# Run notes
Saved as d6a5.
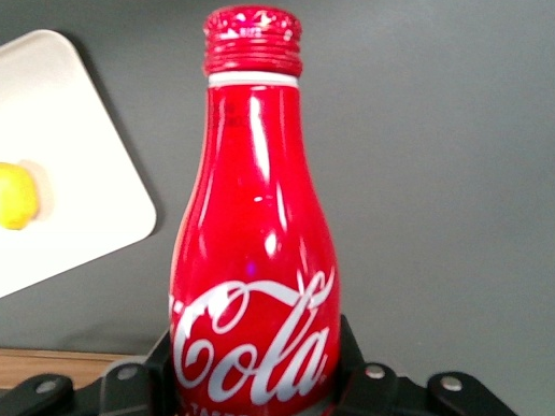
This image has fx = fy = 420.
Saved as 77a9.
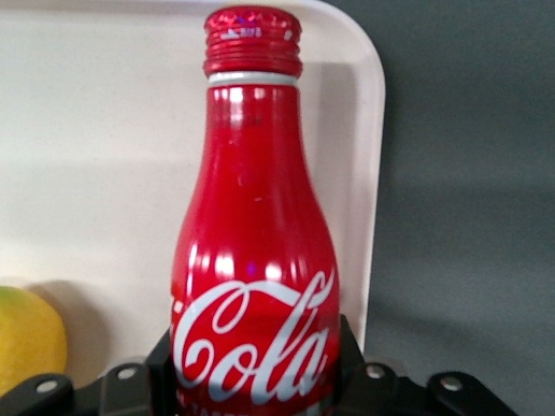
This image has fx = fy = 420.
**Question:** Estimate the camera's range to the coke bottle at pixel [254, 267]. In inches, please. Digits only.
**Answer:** 4.1

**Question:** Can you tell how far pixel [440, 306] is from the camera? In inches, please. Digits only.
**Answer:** 6.9

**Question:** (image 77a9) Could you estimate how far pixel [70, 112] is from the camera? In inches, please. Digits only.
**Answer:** 6.9

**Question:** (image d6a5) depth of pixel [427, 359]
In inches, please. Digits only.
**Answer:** 22.5

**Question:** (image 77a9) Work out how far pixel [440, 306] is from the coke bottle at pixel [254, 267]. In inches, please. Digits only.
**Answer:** 4.2

